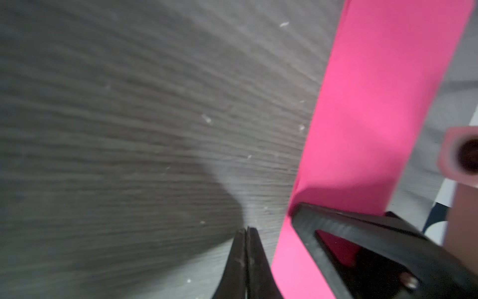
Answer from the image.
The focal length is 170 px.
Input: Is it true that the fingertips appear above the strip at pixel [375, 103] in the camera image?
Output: no
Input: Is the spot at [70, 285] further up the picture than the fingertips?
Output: no
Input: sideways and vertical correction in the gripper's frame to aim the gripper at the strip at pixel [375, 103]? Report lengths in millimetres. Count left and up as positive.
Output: [-87, 61]
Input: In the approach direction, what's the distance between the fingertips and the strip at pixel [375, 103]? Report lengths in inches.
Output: 1.8
